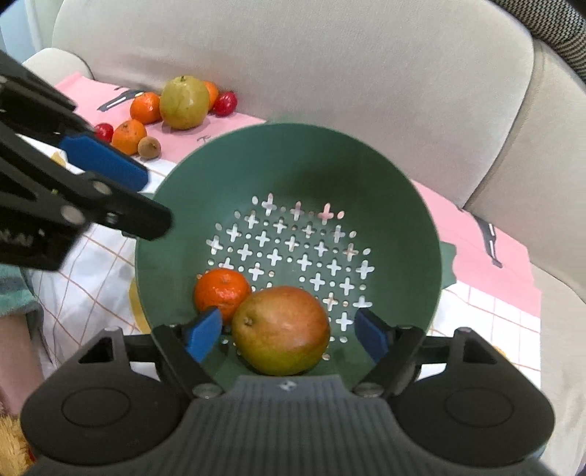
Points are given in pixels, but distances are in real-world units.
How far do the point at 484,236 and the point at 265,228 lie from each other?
272mm

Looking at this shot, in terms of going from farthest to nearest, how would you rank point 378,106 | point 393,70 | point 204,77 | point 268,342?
point 204,77, point 378,106, point 393,70, point 268,342

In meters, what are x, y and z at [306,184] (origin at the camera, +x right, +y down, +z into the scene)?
(0.013, -0.056, 0.237)

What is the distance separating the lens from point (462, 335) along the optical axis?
7.7cm

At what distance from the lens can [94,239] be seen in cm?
21.8

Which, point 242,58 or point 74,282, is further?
point 242,58

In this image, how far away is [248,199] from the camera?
238 millimetres

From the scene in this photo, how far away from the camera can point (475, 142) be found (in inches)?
10.42

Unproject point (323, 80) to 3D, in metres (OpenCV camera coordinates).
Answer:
(0.038, -0.201, 0.284)

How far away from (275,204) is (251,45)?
0.222m

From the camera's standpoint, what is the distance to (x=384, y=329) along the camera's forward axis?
10.5cm

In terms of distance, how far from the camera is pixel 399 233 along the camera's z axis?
20.0cm

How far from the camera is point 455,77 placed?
0.229m

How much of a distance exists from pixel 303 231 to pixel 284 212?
0.025 metres

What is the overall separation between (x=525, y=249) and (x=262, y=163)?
1.258 ft

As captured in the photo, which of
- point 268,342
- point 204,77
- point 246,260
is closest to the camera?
point 268,342

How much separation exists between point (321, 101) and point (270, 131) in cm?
14.9

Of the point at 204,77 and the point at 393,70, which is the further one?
the point at 204,77

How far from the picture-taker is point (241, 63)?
0.974ft

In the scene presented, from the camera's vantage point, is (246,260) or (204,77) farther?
(204,77)

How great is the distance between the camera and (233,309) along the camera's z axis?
185 mm

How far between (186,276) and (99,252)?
10.3 cm

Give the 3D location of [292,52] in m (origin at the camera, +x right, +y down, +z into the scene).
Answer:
(0.002, -0.236, 0.272)
